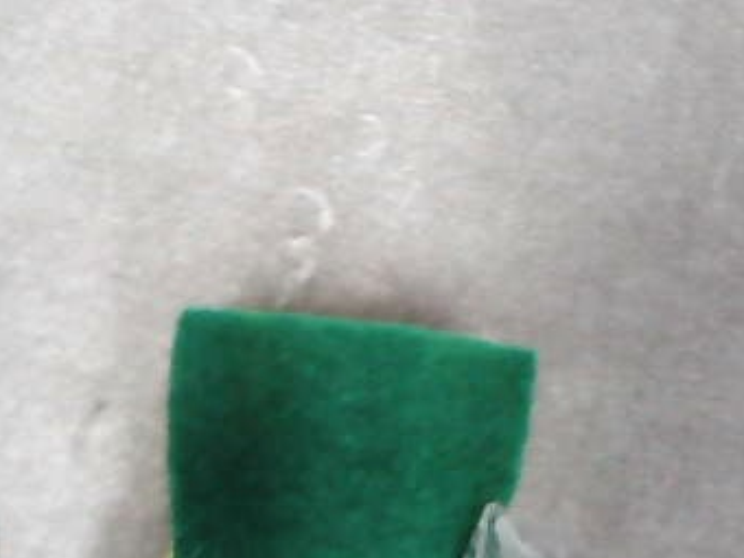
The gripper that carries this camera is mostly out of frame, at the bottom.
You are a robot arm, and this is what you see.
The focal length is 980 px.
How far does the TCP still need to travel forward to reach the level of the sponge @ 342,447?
23 millimetres.
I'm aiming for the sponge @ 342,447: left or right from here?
Right.
